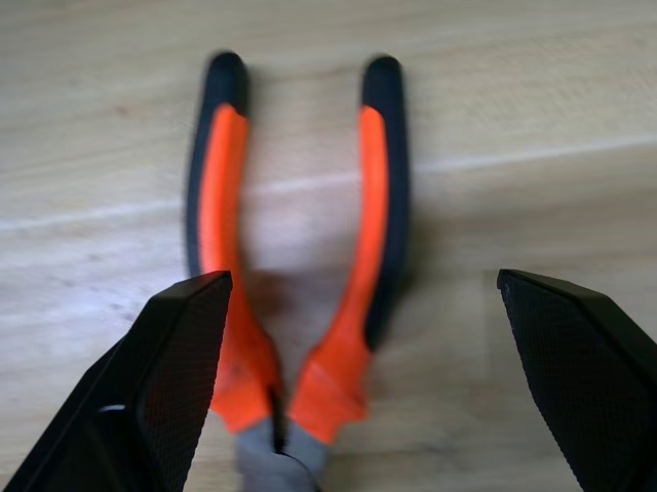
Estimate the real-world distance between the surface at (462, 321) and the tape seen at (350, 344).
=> no tape visible
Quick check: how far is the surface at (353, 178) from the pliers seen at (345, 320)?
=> 4.4 centimetres
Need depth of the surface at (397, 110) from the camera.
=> 11.6 centimetres
